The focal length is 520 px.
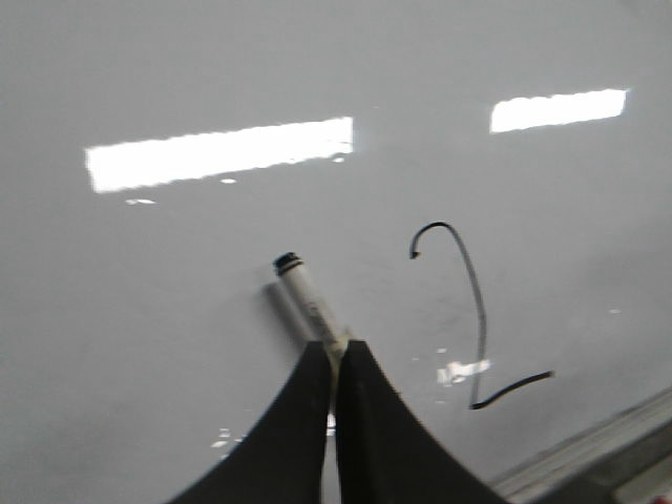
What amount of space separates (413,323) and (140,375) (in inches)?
6.09

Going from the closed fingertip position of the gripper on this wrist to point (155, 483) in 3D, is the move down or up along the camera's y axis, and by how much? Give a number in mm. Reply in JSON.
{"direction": "down", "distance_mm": 77}

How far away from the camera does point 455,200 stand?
1.183 ft

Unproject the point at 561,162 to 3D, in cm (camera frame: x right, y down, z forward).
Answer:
(18.0, -5.5, 41.8)

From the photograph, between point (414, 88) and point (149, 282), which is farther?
point (414, 88)

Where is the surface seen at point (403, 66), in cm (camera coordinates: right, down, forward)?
(5.0, -12.1, 38.3)

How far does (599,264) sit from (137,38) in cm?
35.7

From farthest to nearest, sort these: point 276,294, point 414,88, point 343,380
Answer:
point 414,88, point 276,294, point 343,380

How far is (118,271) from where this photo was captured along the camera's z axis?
10.06 inches

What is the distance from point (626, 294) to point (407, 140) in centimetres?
20.8

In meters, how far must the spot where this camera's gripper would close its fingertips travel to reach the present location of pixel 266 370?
0.16

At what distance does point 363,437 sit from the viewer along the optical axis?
0.251 ft

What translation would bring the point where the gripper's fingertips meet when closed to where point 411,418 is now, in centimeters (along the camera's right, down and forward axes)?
(1.2, -0.3, -3.3)

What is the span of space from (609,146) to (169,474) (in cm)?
42.0

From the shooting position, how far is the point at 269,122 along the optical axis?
321 mm

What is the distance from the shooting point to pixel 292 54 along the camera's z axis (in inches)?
13.65

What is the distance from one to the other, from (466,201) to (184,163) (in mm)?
193

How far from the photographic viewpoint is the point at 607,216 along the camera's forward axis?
41.9 centimetres

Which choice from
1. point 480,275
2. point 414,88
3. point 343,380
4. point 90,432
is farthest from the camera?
point 414,88

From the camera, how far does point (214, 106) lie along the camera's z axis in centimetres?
31.0

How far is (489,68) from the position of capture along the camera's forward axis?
0.42 meters

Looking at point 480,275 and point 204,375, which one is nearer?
point 204,375

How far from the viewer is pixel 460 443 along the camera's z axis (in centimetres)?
29.6

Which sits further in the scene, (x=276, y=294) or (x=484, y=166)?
(x=484, y=166)

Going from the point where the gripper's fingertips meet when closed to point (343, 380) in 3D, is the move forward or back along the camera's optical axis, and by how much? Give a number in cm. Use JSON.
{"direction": "back", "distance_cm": 1.9}

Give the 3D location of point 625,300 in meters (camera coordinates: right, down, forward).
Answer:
(0.218, 0.053, 0.395)

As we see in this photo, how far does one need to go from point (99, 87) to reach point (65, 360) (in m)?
0.15
